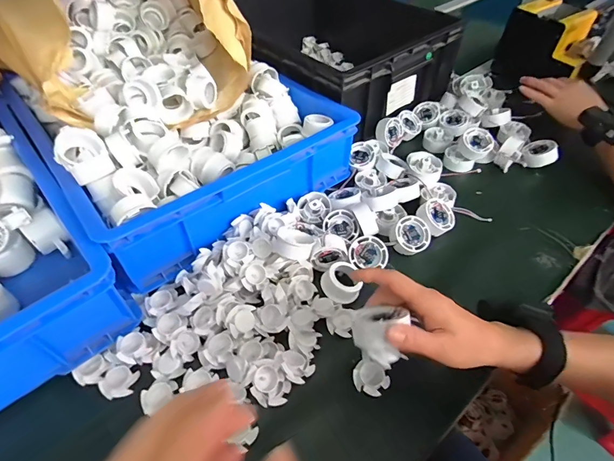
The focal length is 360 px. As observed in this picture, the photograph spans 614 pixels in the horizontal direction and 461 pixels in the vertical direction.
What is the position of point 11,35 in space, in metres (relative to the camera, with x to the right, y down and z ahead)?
(-0.477, -0.314, 0.587)

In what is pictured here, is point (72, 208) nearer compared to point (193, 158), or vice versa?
point (72, 208)

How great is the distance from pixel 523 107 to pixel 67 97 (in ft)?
2.821

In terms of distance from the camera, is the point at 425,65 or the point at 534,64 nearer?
the point at 425,65

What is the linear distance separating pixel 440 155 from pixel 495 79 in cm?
41.7

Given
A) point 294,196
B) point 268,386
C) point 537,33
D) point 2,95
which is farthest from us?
point 537,33

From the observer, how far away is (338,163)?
2.047ft

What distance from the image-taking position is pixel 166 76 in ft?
2.020

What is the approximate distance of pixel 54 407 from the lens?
497mm

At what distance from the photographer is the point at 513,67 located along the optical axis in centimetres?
87.6

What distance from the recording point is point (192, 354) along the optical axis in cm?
44.8

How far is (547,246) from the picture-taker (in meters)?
0.545

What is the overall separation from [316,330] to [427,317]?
0.551 feet

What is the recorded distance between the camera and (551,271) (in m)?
0.524

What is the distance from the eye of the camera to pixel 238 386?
1.353 feet

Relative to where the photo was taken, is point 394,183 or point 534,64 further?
point 534,64

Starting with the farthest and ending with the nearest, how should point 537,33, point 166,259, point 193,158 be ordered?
point 537,33 → point 193,158 → point 166,259

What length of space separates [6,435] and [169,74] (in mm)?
556

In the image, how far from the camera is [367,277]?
358 mm

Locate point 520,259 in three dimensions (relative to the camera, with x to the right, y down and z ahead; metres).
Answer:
(0.318, 0.043, 0.542)

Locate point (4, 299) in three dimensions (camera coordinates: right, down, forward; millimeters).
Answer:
(-396, 90, 476)

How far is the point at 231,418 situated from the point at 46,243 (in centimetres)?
52.5

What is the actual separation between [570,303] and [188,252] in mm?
816
